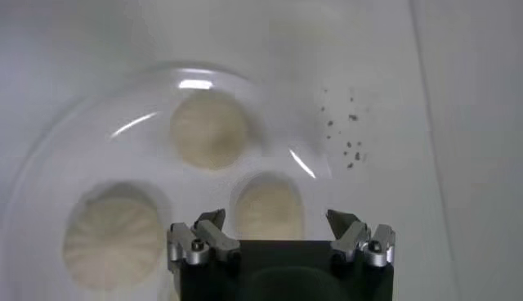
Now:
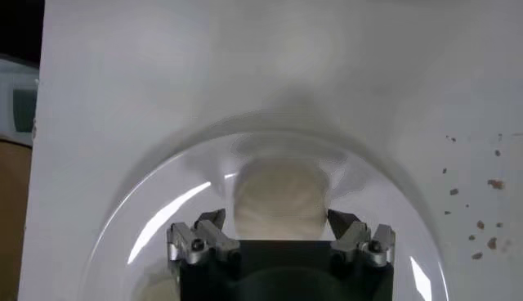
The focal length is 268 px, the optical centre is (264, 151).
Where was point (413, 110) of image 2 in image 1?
[310, 53]
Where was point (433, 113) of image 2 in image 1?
[324, 56]
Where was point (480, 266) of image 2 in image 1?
[365, 165]
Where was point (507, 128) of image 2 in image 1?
[370, 69]
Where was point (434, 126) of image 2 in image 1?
[325, 65]
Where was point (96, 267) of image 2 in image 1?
[29, 180]
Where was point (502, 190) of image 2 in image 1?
[372, 111]
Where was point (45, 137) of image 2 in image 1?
out of view
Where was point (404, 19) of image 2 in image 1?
out of view
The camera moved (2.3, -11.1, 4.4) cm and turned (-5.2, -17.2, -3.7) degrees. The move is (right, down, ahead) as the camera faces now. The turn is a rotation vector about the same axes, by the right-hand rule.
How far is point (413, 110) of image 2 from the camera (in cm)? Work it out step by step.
Match in image 1: (310, 53)
Lens distortion: small
Corrected for the turn = (310, 53) rotated by (5.2, 17.2, 3.7) degrees = (413, 18)
Disparity in y = 18 − 110 = -92 px
Pixels from centre = 18 − 151 = -133 px
Depth = (focal length × move down − pixels from centre × move ahead) / disparity = (268 × (-11.1) − (-133) × 4.4) / (-92) = (-2974.8 − (-585.2)) / (-92) = -2389.6 / (-92) = 26.0 cm
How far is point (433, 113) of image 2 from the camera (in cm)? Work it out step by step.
Match in image 1: (324, 56)
Lens distortion: small
Corrected for the turn = (324, 56) rotated by (5.2, 17.2, 3.7) degrees = (431, 20)
Disparity in y = 20 − 113 = -93 px
Pixels from centre = 20 − 151 = -131 px
Depth = (focal length × move down − pixels from centre × move ahead) / disparity = (268 × (-11.1) − (-131) × 4.4) / (-93) = (-2974.8 − (-576.4)) / (-93) = -2398.4 / (-93) = 25.8 cm
